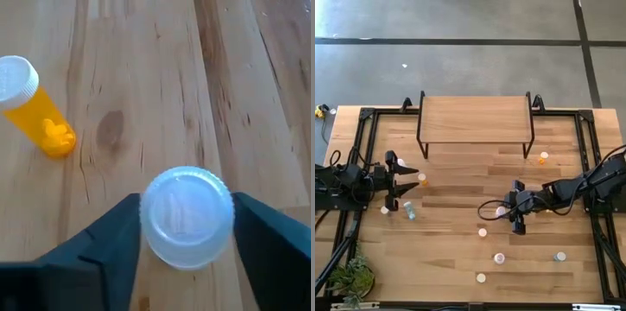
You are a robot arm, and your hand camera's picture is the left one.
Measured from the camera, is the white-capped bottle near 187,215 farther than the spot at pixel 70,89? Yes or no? no
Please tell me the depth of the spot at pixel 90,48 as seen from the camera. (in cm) 21.1
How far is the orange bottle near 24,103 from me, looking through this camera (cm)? 12.7
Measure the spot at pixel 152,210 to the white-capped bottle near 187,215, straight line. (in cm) 1.2
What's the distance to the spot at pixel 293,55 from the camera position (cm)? 18.6
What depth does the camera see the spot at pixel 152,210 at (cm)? 9.6
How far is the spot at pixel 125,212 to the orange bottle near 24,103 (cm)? 7.7
